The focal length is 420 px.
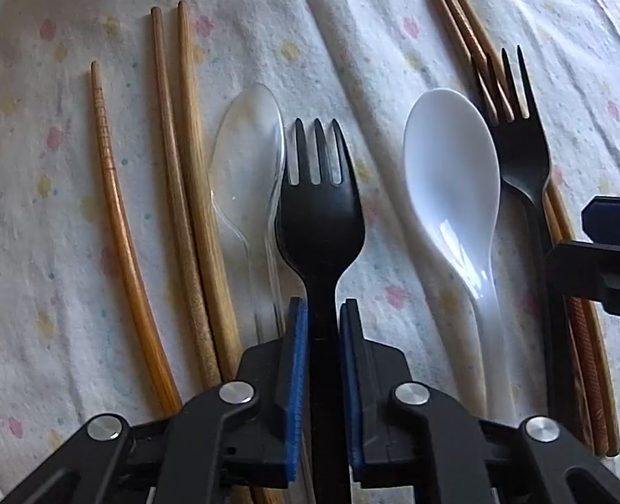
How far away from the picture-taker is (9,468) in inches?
4.38

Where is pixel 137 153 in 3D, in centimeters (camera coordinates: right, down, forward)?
(-5.8, -3.2, 12.9)

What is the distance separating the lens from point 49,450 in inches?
4.53

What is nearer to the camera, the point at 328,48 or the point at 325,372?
the point at 325,372

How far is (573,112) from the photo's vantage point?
0.155m

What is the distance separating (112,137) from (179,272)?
0.052 metres

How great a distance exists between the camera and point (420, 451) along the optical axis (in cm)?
7.0

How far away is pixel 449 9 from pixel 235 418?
0.168m

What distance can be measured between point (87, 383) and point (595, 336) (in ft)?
0.623

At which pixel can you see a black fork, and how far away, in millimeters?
[321,221], 124 millimeters

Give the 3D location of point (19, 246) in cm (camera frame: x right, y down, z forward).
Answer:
(-10.0, 0.1, 12.0)

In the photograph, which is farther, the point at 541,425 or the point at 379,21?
the point at 379,21

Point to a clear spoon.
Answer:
(249,152)

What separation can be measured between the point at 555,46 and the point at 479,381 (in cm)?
15.4

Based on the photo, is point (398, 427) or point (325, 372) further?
point (325, 372)

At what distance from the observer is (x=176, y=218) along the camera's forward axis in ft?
0.419

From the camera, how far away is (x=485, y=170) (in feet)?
0.441

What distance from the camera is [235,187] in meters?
0.132

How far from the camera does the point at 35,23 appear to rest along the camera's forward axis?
0.125 meters
